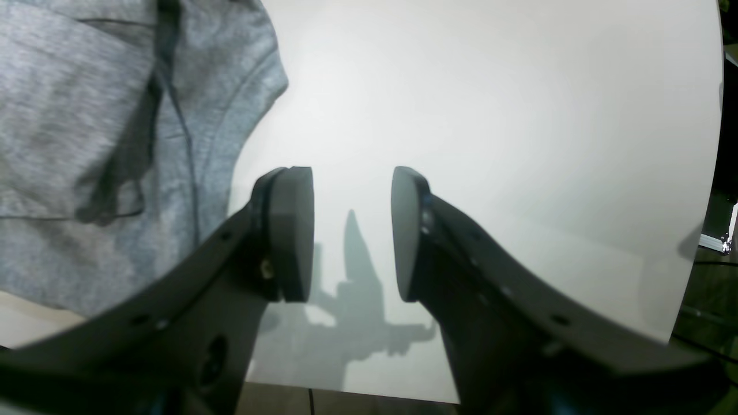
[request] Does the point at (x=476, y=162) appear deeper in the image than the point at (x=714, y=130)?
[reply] no
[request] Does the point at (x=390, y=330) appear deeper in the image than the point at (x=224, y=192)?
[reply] yes
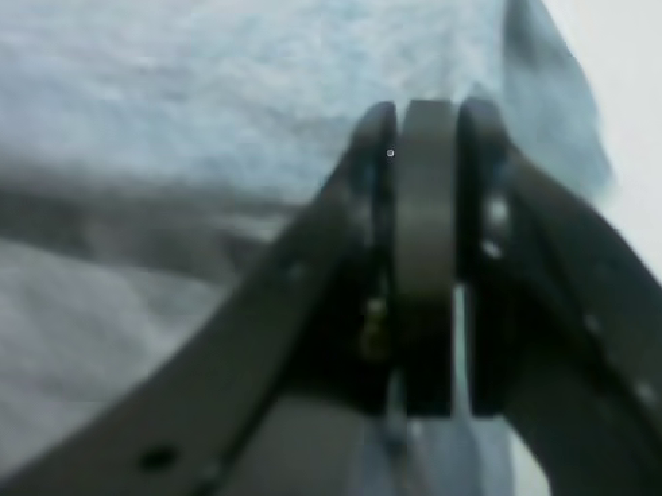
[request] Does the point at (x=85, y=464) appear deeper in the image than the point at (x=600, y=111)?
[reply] no
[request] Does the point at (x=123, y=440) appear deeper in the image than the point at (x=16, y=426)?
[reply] no
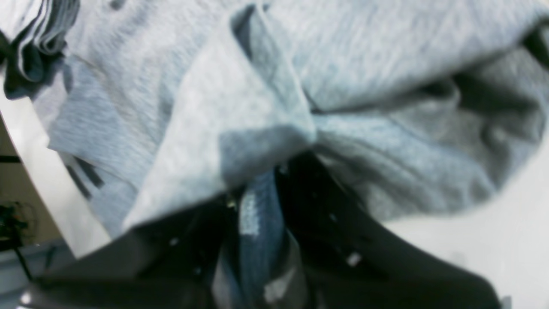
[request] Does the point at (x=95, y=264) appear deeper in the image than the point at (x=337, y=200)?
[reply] no
